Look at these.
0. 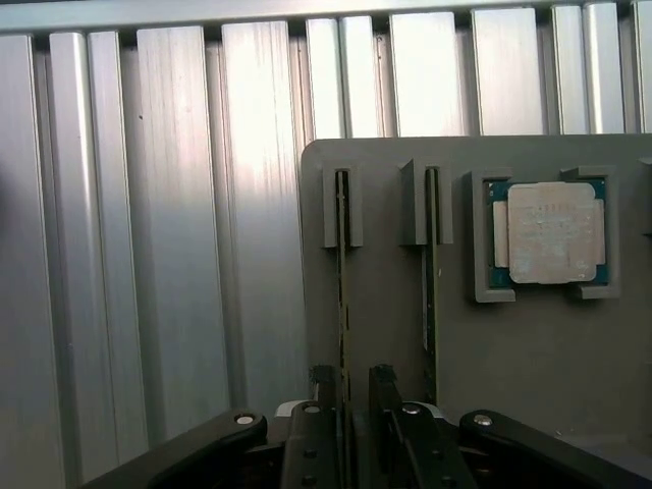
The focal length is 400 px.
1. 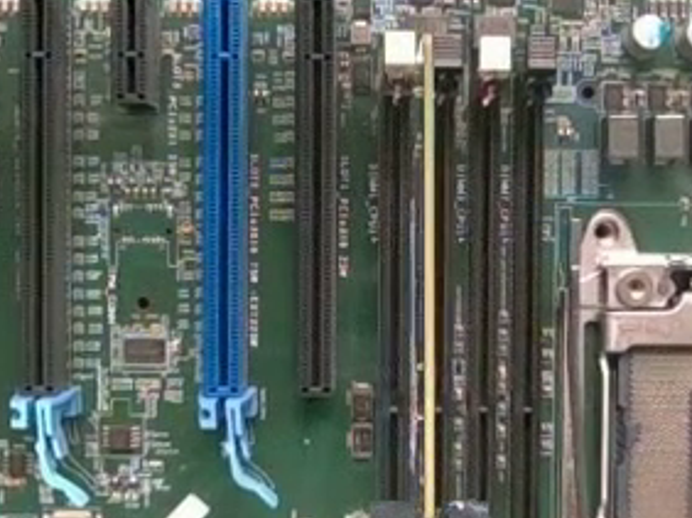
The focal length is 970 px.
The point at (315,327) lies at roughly 22 cm from the camera.
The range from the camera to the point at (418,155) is 22 cm.
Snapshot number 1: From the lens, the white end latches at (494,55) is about 20 cm away.
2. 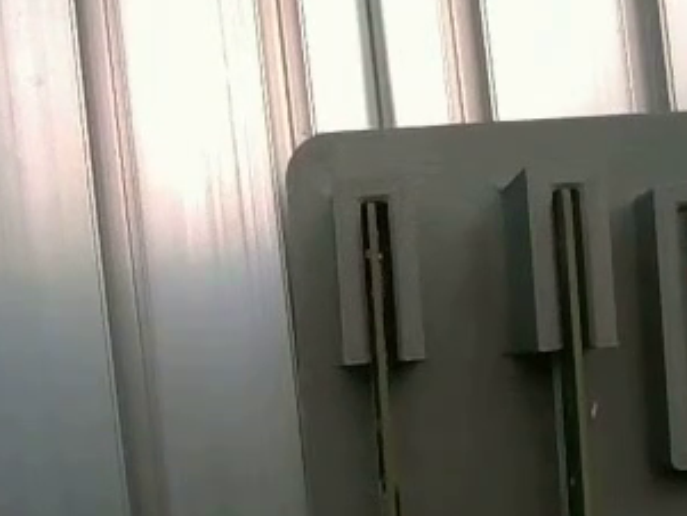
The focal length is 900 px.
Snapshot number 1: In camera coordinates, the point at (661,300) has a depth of 22 cm.
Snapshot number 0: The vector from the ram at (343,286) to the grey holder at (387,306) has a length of 3 cm.
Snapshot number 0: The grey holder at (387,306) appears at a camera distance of 18 cm.
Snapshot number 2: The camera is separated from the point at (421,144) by 20 cm.
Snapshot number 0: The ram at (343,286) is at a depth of 16 cm.
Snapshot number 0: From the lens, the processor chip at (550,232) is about 17 cm away.
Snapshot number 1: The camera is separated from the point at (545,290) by 23 cm.
